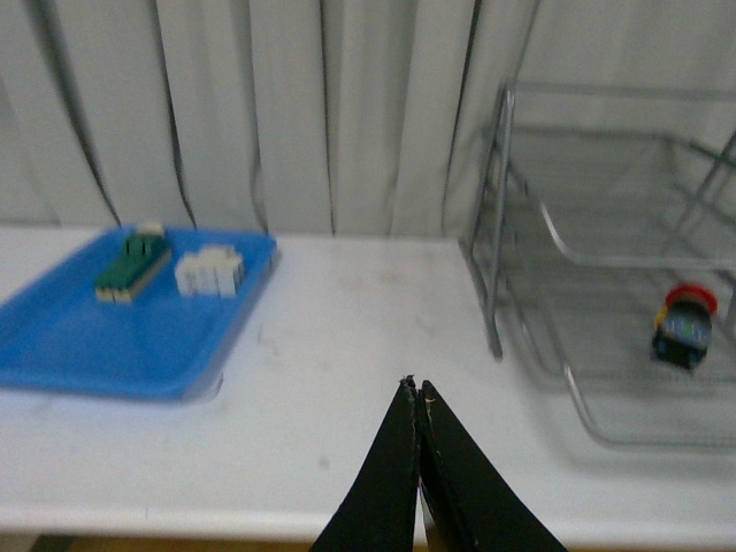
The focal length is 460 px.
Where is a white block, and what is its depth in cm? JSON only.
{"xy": [208, 271], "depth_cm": 55.6}
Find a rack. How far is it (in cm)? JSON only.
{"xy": [497, 258], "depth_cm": 51.5}
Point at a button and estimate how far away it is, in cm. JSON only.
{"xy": [684, 324], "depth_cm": 34.7}
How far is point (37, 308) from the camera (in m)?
0.53
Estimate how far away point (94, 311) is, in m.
0.55
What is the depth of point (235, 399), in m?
0.43
